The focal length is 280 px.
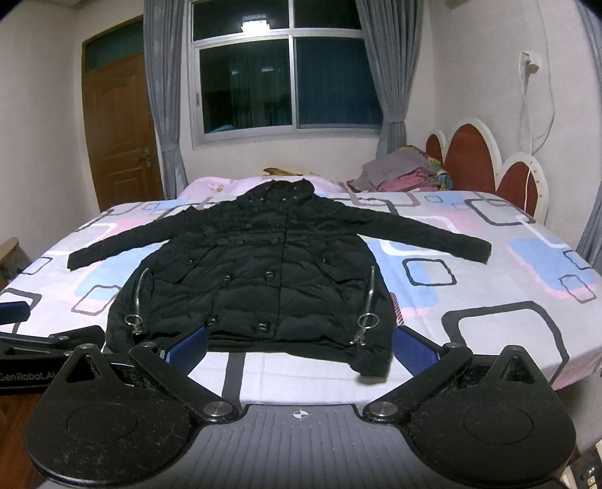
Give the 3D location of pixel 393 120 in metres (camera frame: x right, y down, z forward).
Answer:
(0.739, -1.149, 2.008)

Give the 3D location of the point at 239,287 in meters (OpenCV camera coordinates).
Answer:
(-0.108, 0.044, 0.465)

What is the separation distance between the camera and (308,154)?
7.240 ft

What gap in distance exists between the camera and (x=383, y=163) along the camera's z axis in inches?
76.82

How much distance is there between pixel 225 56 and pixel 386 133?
1.503 metres

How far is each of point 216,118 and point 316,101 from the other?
2.792 feet

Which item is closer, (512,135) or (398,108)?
(512,135)

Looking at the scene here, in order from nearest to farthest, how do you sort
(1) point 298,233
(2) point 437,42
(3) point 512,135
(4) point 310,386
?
(4) point 310,386
(1) point 298,233
(3) point 512,135
(2) point 437,42

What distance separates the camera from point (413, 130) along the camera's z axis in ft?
6.802

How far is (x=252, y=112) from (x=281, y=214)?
5.611 ft

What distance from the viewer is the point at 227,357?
1.248ft

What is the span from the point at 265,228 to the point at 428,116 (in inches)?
82.15

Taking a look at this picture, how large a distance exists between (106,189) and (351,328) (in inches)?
109.22

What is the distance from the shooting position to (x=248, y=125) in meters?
2.128

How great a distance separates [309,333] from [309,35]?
7.822 ft

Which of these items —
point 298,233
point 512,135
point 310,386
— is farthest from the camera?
point 512,135

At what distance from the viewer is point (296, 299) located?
0.448 meters

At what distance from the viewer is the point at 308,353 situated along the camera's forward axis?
1.245ft

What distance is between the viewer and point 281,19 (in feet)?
5.505

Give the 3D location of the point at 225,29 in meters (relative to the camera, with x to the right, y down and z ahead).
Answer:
(-0.650, -1.940, 1.688)

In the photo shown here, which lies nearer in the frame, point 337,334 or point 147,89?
point 337,334

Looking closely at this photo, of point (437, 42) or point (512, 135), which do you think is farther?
point (437, 42)

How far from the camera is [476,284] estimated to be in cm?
50.0
